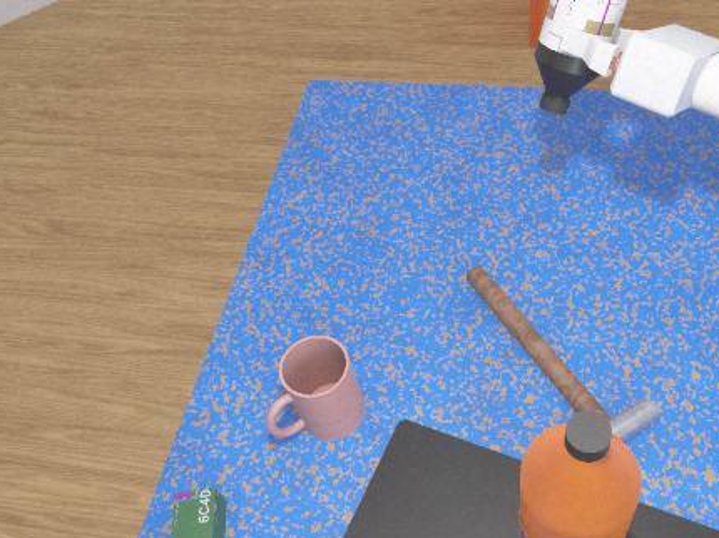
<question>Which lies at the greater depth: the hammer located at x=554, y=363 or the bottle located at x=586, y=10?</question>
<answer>The hammer.</answer>
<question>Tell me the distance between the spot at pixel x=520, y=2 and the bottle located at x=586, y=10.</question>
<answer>1.785 meters.</answer>
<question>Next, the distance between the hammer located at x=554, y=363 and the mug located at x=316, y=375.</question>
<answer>0.268 meters.</answer>
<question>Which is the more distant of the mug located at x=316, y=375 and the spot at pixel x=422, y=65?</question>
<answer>The spot at pixel x=422, y=65.</answer>
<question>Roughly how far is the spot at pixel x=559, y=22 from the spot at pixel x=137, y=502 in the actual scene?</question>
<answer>1.274 meters.</answer>
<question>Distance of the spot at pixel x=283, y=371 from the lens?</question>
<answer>0.806 meters.</answer>
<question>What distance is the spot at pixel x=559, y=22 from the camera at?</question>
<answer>0.720 meters.</answer>
